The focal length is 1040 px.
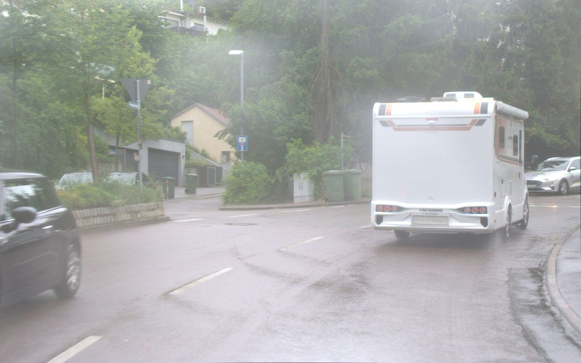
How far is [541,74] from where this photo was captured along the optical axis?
159 ft

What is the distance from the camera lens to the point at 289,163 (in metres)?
42.1

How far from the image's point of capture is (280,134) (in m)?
40.2

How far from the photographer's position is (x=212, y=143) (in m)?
76.6

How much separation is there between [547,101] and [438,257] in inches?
1317

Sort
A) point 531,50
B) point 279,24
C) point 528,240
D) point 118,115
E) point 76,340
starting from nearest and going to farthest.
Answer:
point 76,340 < point 528,240 < point 531,50 < point 118,115 < point 279,24

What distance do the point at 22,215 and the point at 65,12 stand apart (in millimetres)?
14110

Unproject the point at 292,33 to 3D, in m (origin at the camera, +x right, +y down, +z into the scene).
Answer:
(0.20, -7.93, 57.25)

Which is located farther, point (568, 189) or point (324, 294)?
point (568, 189)

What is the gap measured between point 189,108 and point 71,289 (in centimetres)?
6657

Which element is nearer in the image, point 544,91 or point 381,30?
point 381,30

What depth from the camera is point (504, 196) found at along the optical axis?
57.5ft

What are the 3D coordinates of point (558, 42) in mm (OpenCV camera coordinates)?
(12312, -6129, 47299)

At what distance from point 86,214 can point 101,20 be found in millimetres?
5502

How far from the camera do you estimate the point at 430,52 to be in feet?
126

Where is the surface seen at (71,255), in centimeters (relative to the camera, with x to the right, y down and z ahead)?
(-233, 83, 1114)

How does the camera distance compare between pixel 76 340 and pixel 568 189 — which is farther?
pixel 568 189

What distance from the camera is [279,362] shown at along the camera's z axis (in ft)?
26.8

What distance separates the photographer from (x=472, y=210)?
17.5m

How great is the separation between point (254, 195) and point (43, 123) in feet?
31.7

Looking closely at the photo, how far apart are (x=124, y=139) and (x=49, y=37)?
36.8 metres

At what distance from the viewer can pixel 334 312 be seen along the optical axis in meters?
10.9

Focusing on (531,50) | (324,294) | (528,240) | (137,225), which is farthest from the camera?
(531,50)
